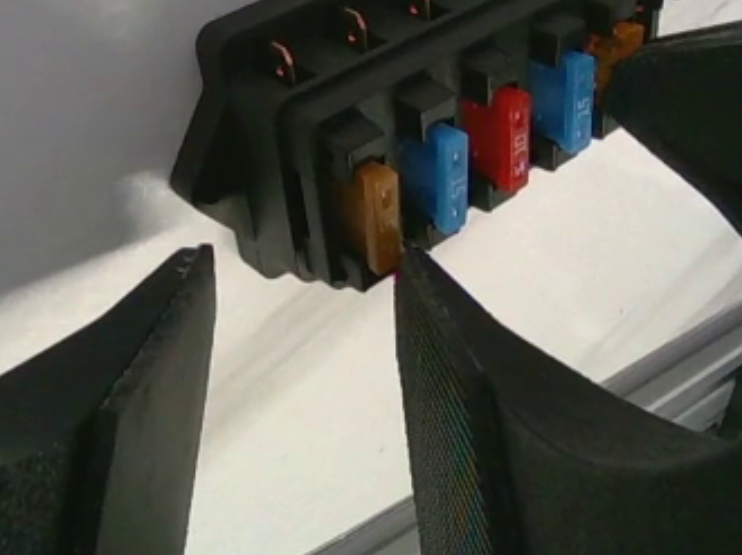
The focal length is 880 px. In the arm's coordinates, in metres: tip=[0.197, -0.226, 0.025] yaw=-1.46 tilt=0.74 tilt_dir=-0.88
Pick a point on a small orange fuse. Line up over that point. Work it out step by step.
Small orange fuse: pixel (365, 201)
Going straight down, the gripper lands at: (222, 220)
Error right in the image ≈ 0.010 m
Error up in the image ≈ 0.012 m
Image right, in the arm's axes = (cos(yaw), sin(yaw)) = (cos(-1.46), sin(-1.46)) = (0.111, -0.994)
Image up, in the arm's axes = (-sin(yaw), cos(yaw)) = (0.994, 0.111)
Move = error right × image right + error up × image up = 0.010 × (0.111, -0.994) + 0.012 × (0.994, 0.111) = (0.013, -0.009) m
Goal = tip + move = (0.197, -0.226) + (0.013, -0.009) = (0.210, -0.235) m
Distance to move = √(0.013² + (-0.009)²) = 0.016 m
Lined up before moving (within 0.02 m)? 0.016 < 0.02, so yes
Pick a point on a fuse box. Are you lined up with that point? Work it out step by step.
Fuse box: pixel (385, 99)
Going straight down, the gripper lands at: (222, 220)
Error right in the image ≈ 0.021 m
Error up in the image ≈ 0.025 m
Image right, in the arm's axes = (cos(yaw), sin(yaw)) = (cos(-1.46), sin(-1.46)) = (0.111, -0.994)
Image up, in the arm's axes = (-sin(yaw), cos(yaw)) = (0.994, 0.111)
Move = error right × image right + error up × image up = 0.021 × (0.111, -0.994) + 0.025 × (0.994, 0.111) = (0.027, -0.018) m
Goal = tip + move = (0.197, -0.226) + (0.027, -0.018) = (0.224, -0.244) m
Distance to move = √(0.027² + (-0.018)²) = 0.032 m
Lined up (within 0.02 m)? 0.032 ≥ 0.02, so no
